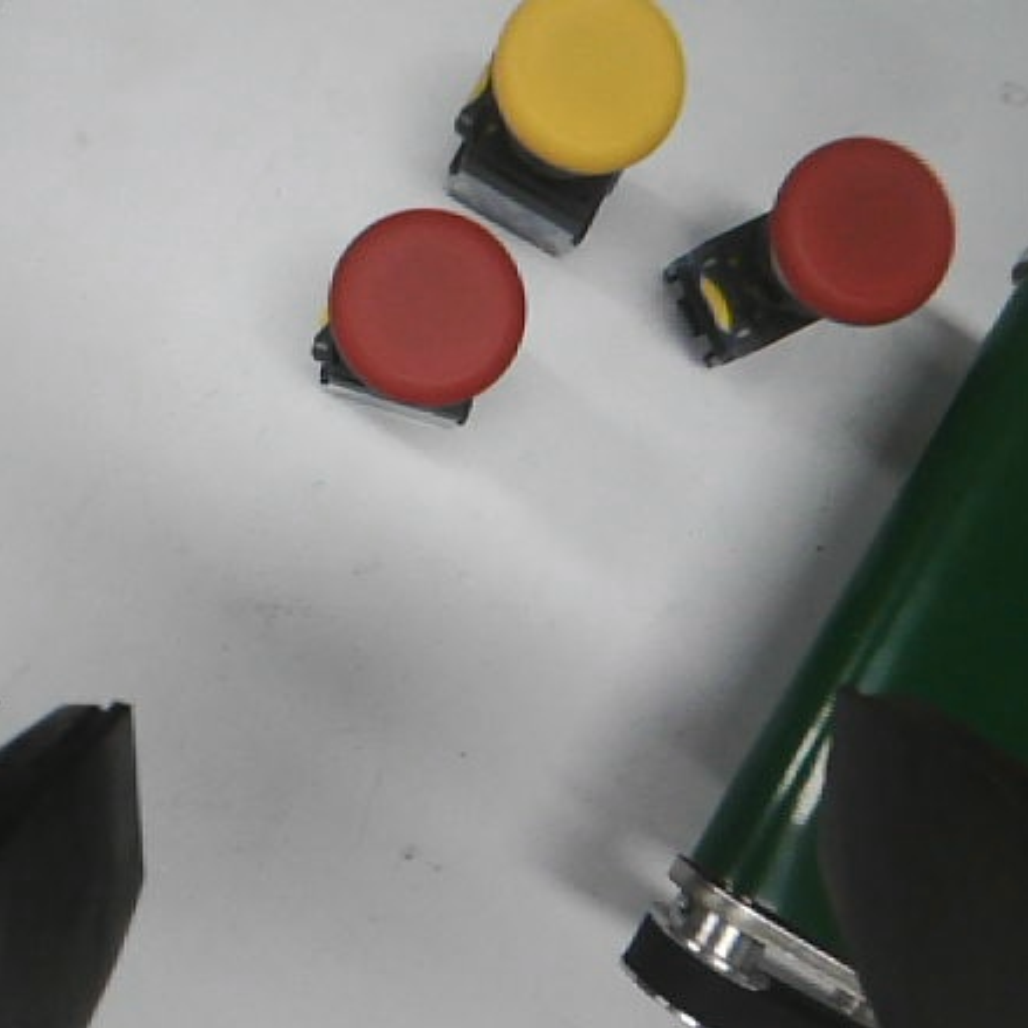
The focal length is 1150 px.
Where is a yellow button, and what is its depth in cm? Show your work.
Position in the image: (586, 71)
Endpoints: (495, 87), (682, 87)
Size in pixels = 682 − 495 = 187 px
Actual size ≈ 3.7 cm
Distance from the camera = focal length × actual size / size in pixels = 1150 × 3.7 / 187 = 22.8 cm
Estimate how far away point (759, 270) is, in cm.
25.4
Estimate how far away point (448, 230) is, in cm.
22.1
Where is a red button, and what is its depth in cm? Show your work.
Position in the image: (425, 291)
Endpoints: (427, 209), (427, 403)
Size in pixels = 403 − 209 = 194 px
Actual size ≈ 3.7 cm
Distance from the camera = focal length × actual size / size in pixels = 1150 × 3.7 / 194 = 21.9 cm
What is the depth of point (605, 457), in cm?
30.1
